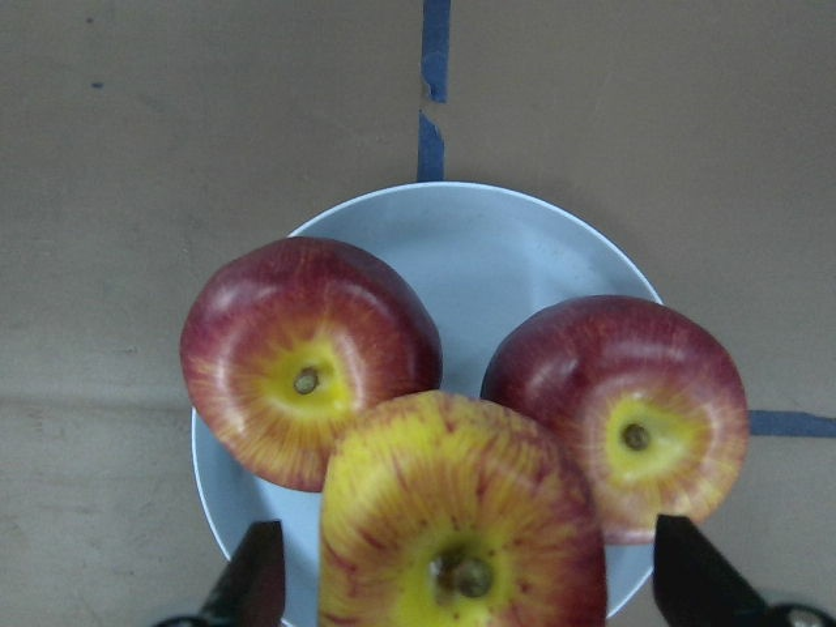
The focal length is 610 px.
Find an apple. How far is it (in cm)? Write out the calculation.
Position in the image: (306, 332)
Edges: (212, 430), (393, 270)
Apparent size = sqrt((393 - 212)^2 + (430 - 270)^2) = 242 px
True size ≈ 7.0 cm
Distance = focal length * true size / apparent size = 610 * 7.0 / 242 = 17.6 cm
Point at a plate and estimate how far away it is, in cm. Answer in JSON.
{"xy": [489, 255], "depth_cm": 23.1}
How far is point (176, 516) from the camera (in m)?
0.246
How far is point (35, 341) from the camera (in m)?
0.239
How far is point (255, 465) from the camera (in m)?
0.173
